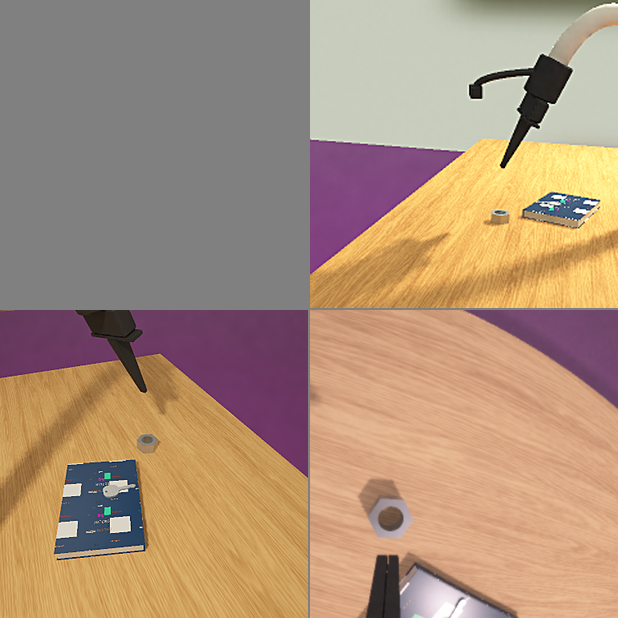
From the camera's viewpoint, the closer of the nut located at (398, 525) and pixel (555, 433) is the nut located at (398, 525).
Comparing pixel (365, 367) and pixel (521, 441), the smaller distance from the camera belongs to pixel (365, 367).
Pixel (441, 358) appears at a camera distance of 27 cm.
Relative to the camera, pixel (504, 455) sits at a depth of 31 cm.
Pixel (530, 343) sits 118 cm from the camera.
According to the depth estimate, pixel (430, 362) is 27 cm from the camera.
